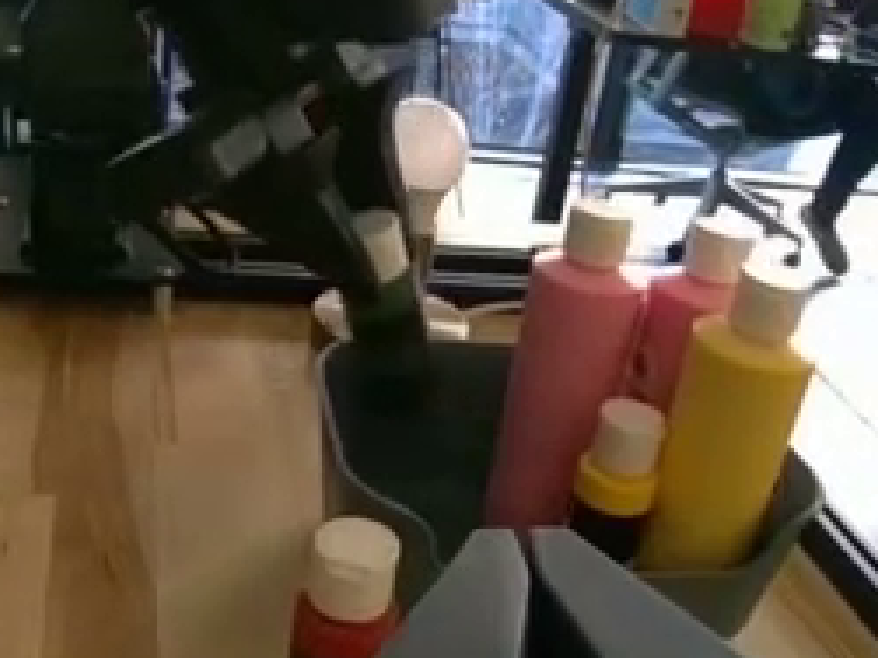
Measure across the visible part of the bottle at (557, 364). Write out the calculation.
True span ≈ 4.5 cm
Edge pixels: (516, 356), (619, 377)
Apparent span = √((619 - 516)² + (377 - 356)²) = 105 px
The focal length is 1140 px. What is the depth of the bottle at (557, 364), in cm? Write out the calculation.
Depth = focal length × true span / apparent span = 1140 × 4.5 / 105 = 48.9 cm
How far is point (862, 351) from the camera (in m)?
3.05
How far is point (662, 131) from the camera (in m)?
3.59
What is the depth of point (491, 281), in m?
0.81
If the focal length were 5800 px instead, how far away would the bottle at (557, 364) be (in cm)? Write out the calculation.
Depth = focal length × true span / apparent span = 5800 × 4.5 / 105 = 248.6 cm
